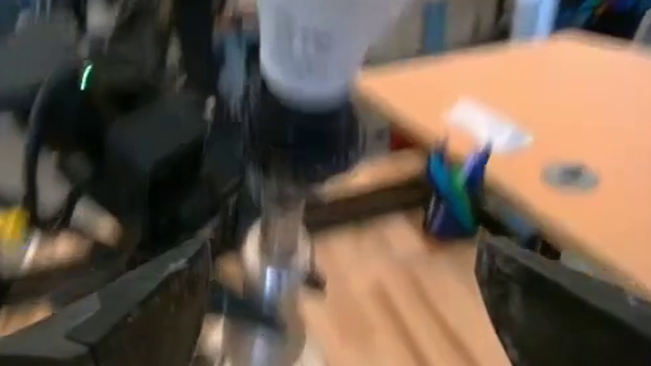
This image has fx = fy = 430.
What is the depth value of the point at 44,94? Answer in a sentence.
In this image, the depth of the point at 44,94 is roughly 0.219m.
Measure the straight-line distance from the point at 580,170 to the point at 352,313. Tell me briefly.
Straight-line distance, the point at 580,170 to the point at 352,313: 0.402m.
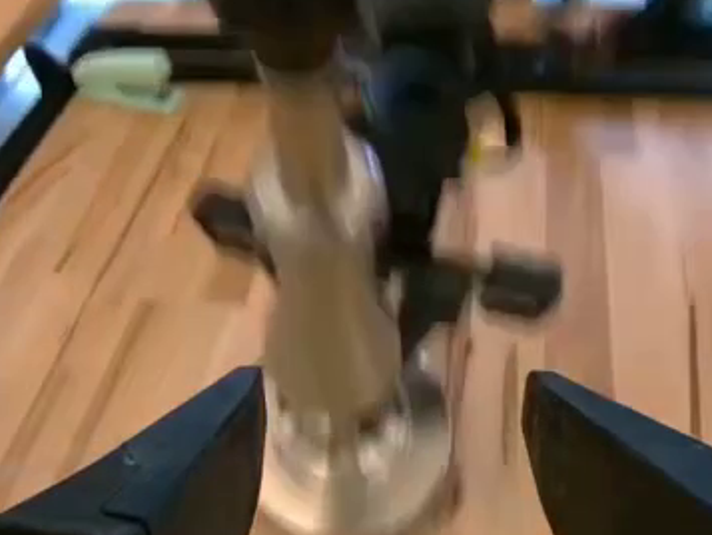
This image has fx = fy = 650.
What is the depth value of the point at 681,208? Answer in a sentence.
In this image, the depth of the point at 681,208 is roughly 0.540m.
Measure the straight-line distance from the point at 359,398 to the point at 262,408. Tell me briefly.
Straight-line distance, the point at 359,398 to the point at 262,408: 0.228m.
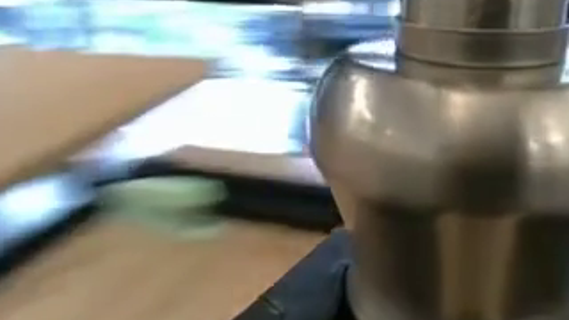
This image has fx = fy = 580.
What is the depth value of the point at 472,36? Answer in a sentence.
In this image, the depth of the point at 472,36 is roughly 0.061m.
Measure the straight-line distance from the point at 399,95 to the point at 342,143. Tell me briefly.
Straight-line distance, the point at 399,95 to the point at 342,143: 0.009m.
